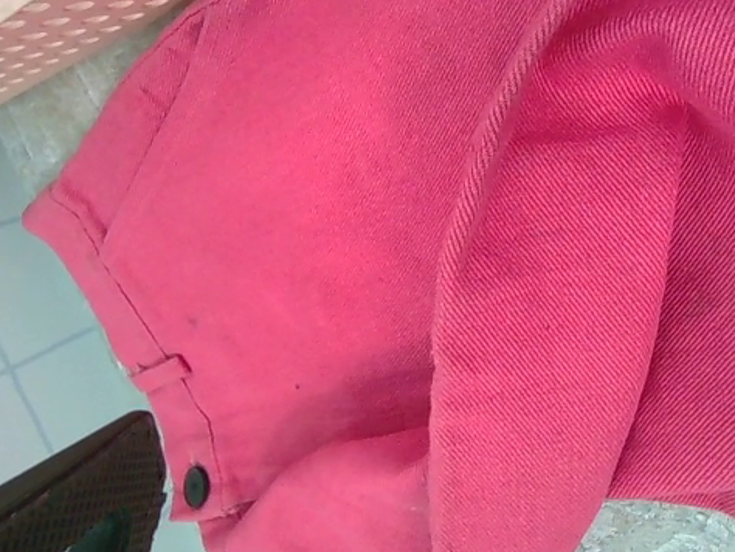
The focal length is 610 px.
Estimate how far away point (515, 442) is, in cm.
17.7
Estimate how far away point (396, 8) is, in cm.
20.8
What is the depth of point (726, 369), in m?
0.177
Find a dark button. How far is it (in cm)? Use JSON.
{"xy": [197, 484], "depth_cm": 31.8}
